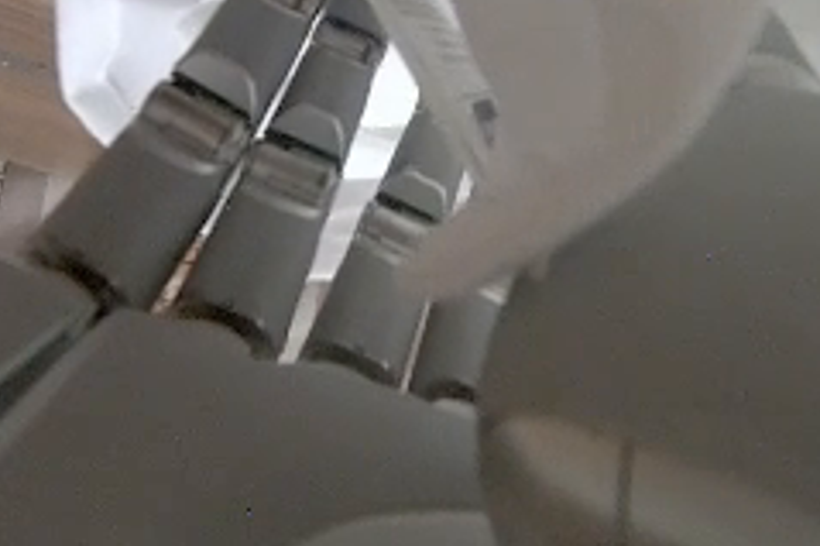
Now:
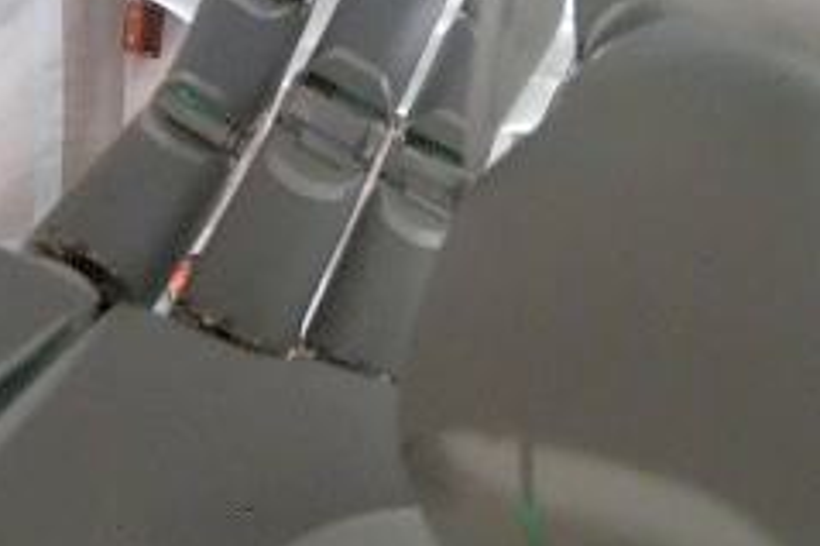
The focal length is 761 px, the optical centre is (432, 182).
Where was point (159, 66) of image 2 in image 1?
hidden
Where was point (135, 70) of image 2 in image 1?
hidden
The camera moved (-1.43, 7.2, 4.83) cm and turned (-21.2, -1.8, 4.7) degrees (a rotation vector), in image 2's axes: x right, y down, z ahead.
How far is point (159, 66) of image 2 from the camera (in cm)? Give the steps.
Same point in image 1: hidden, so can't triangulate
Estimated depth ≈ 53.8 cm
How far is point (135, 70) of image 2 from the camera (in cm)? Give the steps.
Same point in image 1: hidden, so can't triangulate
Estimated depth ≈ 53.6 cm
